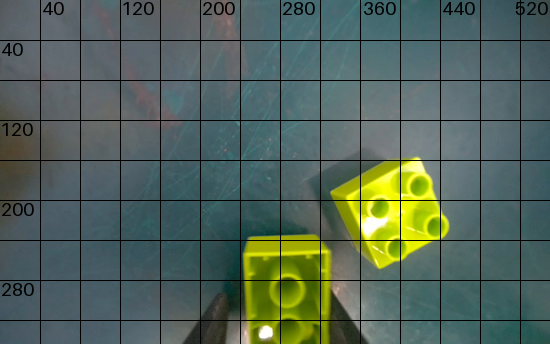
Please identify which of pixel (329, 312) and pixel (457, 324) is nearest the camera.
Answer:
pixel (329, 312)
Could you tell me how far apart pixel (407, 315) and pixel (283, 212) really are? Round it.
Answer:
roughly 0.08 meters
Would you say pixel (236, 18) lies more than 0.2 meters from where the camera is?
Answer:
nope
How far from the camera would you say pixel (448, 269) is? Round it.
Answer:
roughly 0.10 meters
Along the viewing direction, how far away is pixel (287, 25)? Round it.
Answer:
roughly 0.09 meters
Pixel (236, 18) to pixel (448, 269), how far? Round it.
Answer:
roughly 0.16 meters
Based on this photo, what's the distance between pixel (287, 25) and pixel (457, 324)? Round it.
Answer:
roughly 0.17 meters
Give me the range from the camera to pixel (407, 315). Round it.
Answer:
roughly 0.10 meters
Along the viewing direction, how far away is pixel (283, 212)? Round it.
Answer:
roughly 0.10 meters
